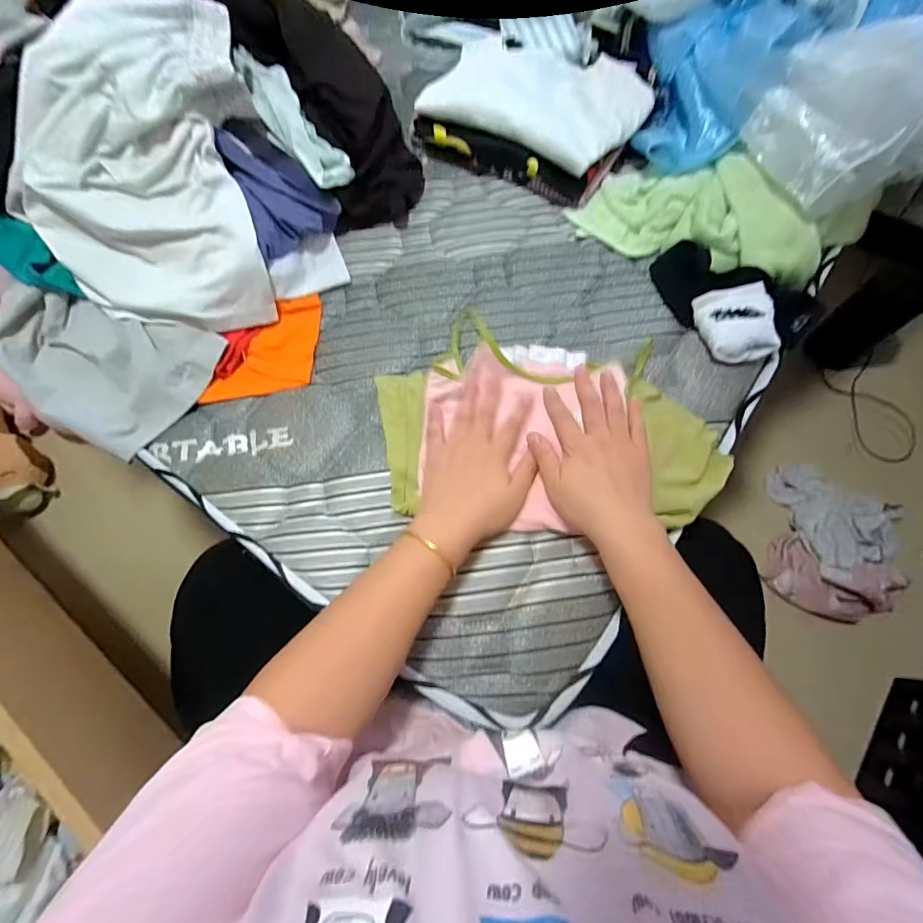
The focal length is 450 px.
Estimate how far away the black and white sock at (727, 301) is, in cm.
53.8
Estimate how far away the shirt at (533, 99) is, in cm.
63.4
